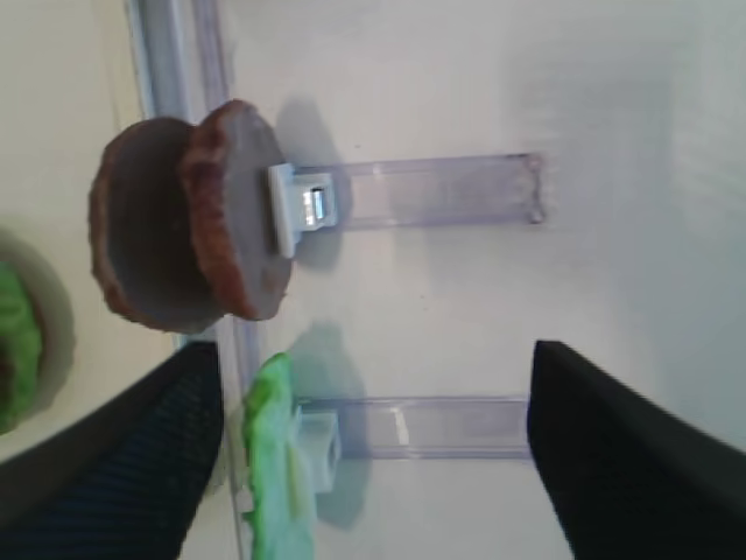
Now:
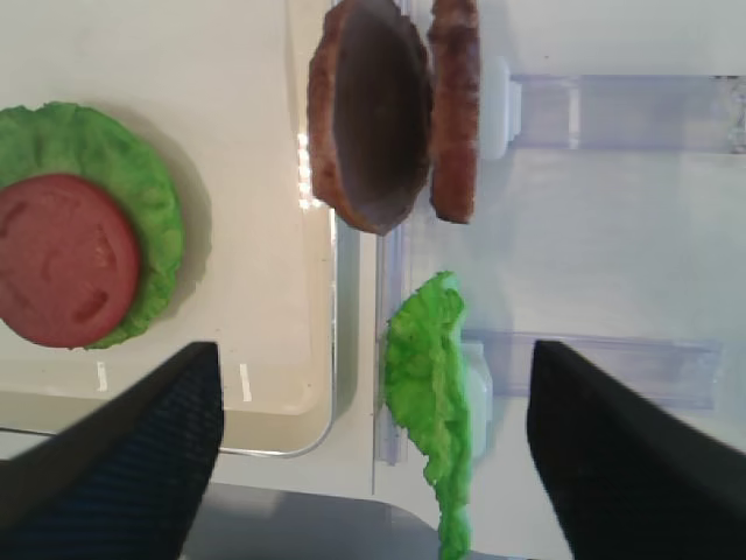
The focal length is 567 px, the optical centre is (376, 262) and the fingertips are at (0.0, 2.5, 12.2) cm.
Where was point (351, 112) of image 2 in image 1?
[132, 235]
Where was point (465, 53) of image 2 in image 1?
[206, 187]
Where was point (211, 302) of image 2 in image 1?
[81, 391]
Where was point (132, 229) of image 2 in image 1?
out of view
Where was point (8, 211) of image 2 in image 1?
out of view
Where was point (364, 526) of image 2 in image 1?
out of view
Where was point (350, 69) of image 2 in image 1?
[127, 196]
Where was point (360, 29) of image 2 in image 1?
[137, 159]
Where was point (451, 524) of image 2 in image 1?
out of view
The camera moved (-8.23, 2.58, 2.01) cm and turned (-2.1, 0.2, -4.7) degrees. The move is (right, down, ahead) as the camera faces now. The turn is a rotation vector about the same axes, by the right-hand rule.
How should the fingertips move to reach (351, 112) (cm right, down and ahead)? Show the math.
Same point in image 1: (132, 235)
Lens distortion: small
With the camera's turn undone = (132, 235) rotated by (2.1, -0.2, 4.7) degrees = (133, 194)
Disparity in x = 133 - 351 = -218 px
Pixels from centre = 133 - 376 = -243 px
Depth = (focal length * move right - pixels from centre * move ahead) / disparity = (567 * (-8.23) - (-243) * 2.01) / (-218) = (-4666.41 - (-488.43)) / (-218) = -4177.98 / (-218) = 19.2 cm
Right of the camera = (x - centre x) * depth / focal length = (351 - 376) * 19.2 / 567 = -0.8 cm
Down from the camera = (y - centre y) * depth / focal length = (112 - 262) * 19.2 / 567 = -5.1 cm
Offset = (right, down, depth) - fingertips = (-0.8, -5.1, 19.2) - (0.0, 2.5, 12.2) = (-0.8, -7.6, 7.0) cm
Between the fingers? no
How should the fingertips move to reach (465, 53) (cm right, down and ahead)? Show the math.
Same point in image 1: (206, 187)
Lens distortion: small
With the camera's turn undone = (206, 187) rotated by (2.1, -0.2, 4.7) degrees = (210, 152)
Disparity in x = 210 - 465 = -255 px
Pixels from centre = 210 - 376 = -166 px
Depth = (focal length * move right - pixels from centre * move ahead) / disparity = (567 * (-8.23) - (-166) * 2.01) / (-255) = (-4666.41 - (-333.66)) / (-255) = -4332.75 / (-255) = 17.0 cm
Right of the camera = (x - centre x) * depth / focal length = (465 - 376) * 17.0 / 567 = 2.7 cm
Down from the camera = (y - centre y) * depth / focal length = (53 - 262) * 17.0 / 567 = -6.3 cm
Offset = (right, down, depth) - fingertips = (2.7, -6.3, 17.0) - (0.0, 2.5, 12.2) = (2.7, -8.8, 4.8) cm
Between the fingers? no
